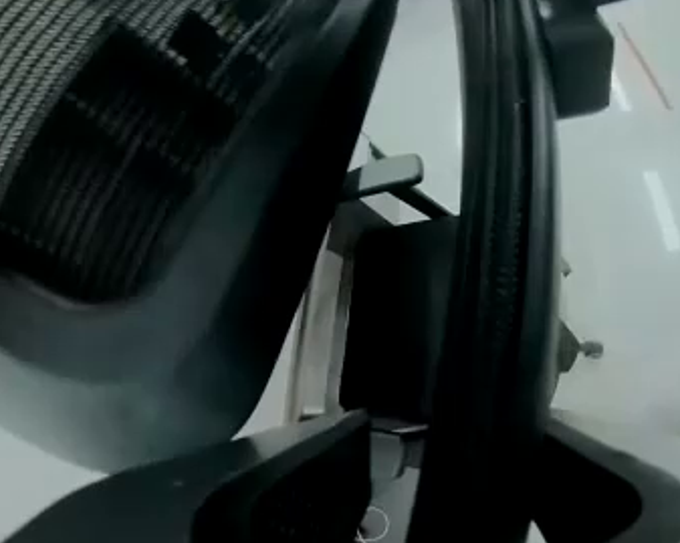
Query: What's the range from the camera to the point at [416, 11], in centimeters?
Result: 222.2cm.
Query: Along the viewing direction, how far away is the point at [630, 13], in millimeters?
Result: 843mm.
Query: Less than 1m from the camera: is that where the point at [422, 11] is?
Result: No.
